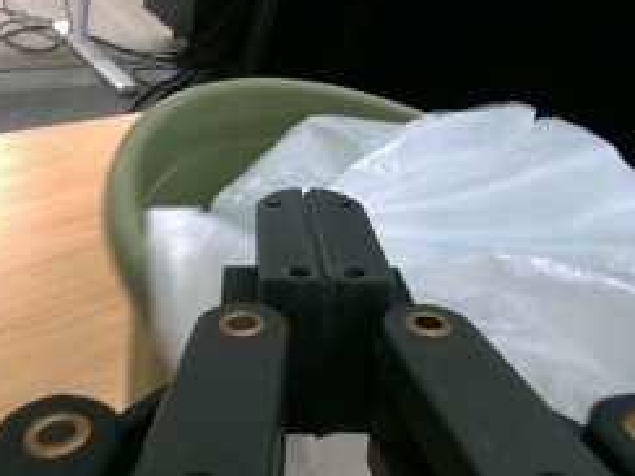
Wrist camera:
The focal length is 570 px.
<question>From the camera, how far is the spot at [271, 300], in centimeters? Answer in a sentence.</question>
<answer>From where the picture was taken, the spot at [271, 300] is about 9 cm away.</answer>
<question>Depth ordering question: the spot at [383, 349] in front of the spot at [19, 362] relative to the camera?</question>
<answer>Yes.</answer>
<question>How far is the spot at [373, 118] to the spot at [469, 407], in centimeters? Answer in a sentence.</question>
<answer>The distance separating the spot at [373, 118] and the spot at [469, 407] is roughly 25 cm.</answer>
